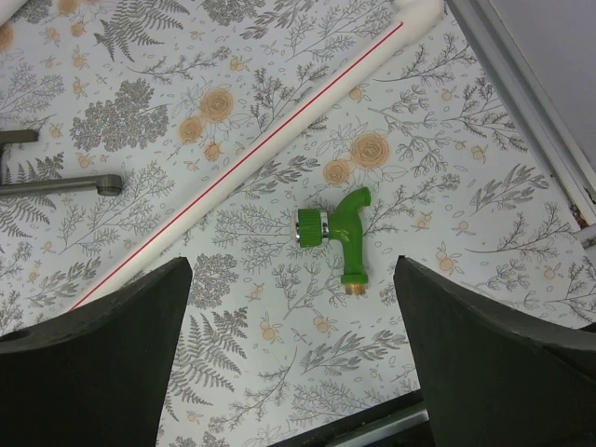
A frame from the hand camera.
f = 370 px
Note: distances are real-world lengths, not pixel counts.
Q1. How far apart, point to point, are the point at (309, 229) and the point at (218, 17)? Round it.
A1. Approximately 11 inches.

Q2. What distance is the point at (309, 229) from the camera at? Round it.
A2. 14 inches from the camera.

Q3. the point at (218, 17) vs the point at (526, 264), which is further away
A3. It would be the point at (218, 17).

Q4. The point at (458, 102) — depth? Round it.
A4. Depth: 15 inches.

